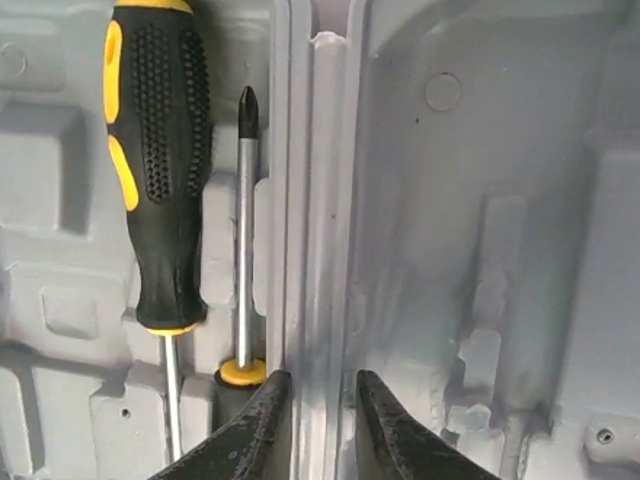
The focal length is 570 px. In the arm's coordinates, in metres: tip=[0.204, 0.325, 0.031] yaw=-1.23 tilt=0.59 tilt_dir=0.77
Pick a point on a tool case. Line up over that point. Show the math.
Tool case: at (524, 192)
Where the gripper would land: (323, 379)
Gap right in the picture ≈ 0.046 m
Gap up in the picture ≈ 0.048 m
Picture right, in the arm's axes = (cos(yaw), sin(yaw)) = (cos(-1.23), sin(-1.23)) = (0.334, -0.942)
Picture up, in the arm's axes = (-sin(yaw), cos(yaw)) = (0.942, 0.334)
Move = gap right × picture right + gap up × picture up = 0.046 × (0.334, -0.942) + 0.048 × (0.942, 0.334) = (0.061, -0.027) m
Goal = tip + move = (0.204, 0.325) + (0.061, -0.027) = (0.265, 0.298) m
Distance to move = √(0.061² + (-0.027)²) = 0.067 m
Lined up before moving (within 0.02 m)? 0.067 ≥ 0.02, so no
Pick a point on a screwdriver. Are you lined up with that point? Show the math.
Screwdriver: at (156, 89)
Where the gripper would land: (323, 379)
Gap right in the picture ≈ -0.039 m
Gap up in the picture ≈ 0.071 m
Picture right, in the arm's axes = (cos(yaw), sin(yaw)) = (cos(-1.23), sin(-1.23)) = (0.334, -0.942)
Picture up, in the arm's axes = (-sin(yaw), cos(yaw)) = (0.942, 0.334)
Move = gap right × picture right + gap up × picture up = -0.039 × (0.334, -0.942) + 0.071 × (0.942, 0.334) = (0.054, 0.060) m
Goal = tip + move = (0.204, 0.325) + (0.054, 0.060) = (0.258, 0.385) m
Distance to move = √(0.054² + 0.060²) = 0.081 m
Lined up (within 0.02 m)? 0.081 ≥ 0.02, so no
